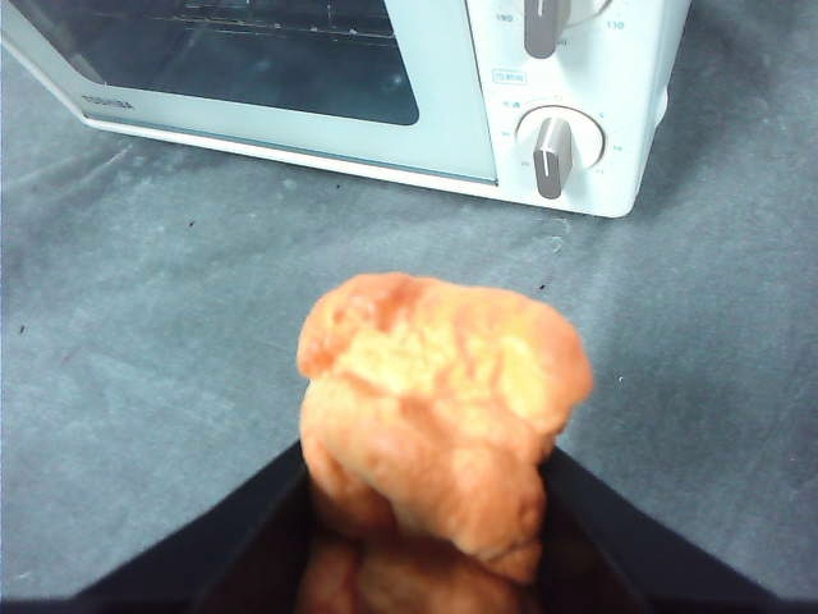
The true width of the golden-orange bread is 4.0cm.
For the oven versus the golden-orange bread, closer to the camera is the golden-orange bread.
